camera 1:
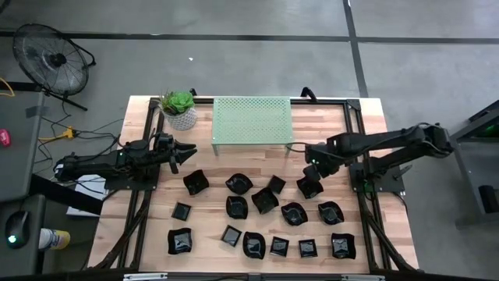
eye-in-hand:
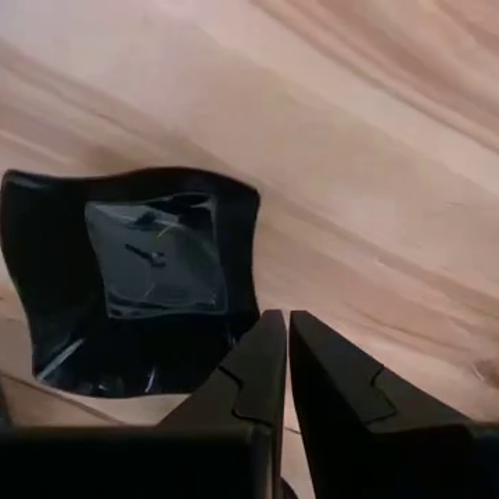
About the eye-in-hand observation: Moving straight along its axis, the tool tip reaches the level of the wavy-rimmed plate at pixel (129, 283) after 0.070 m.
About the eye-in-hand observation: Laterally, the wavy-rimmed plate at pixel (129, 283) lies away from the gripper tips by 0.058 m to the left.
